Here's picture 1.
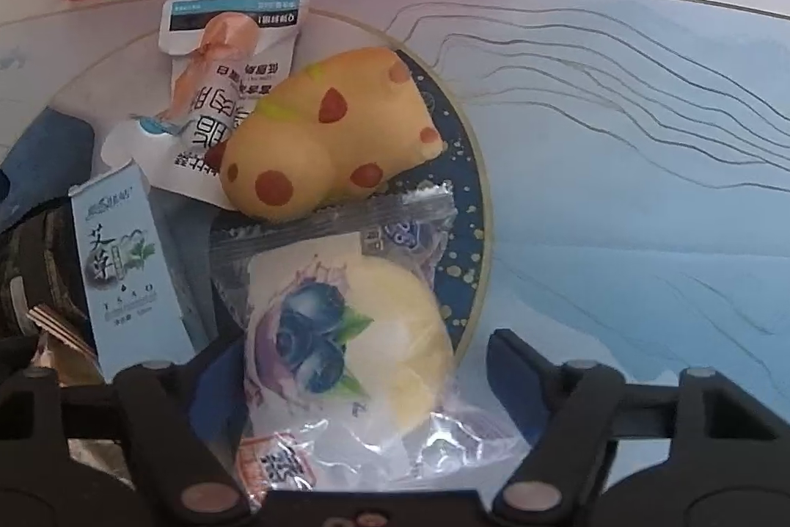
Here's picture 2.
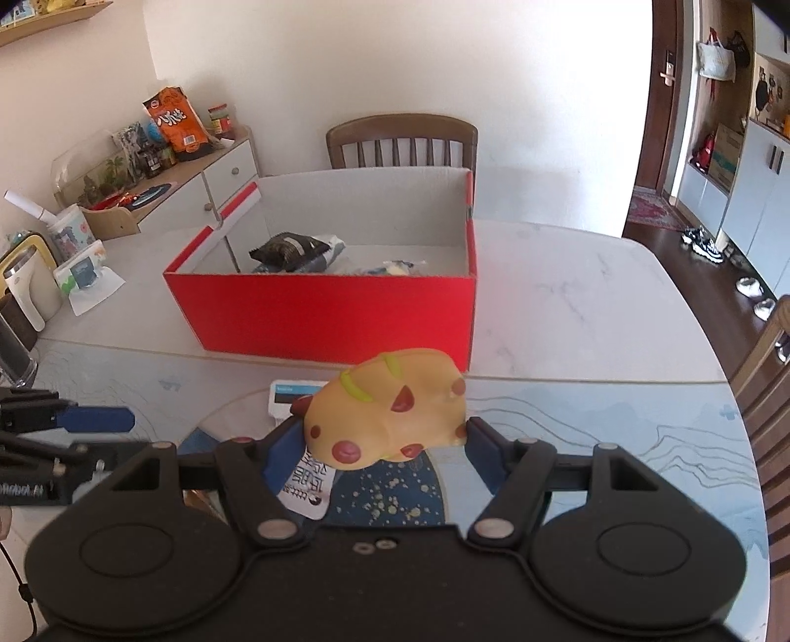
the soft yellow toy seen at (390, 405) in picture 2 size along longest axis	6.0 cm.
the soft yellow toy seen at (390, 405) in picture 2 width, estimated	4.0 cm.
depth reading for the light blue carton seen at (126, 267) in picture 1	16.4 cm.
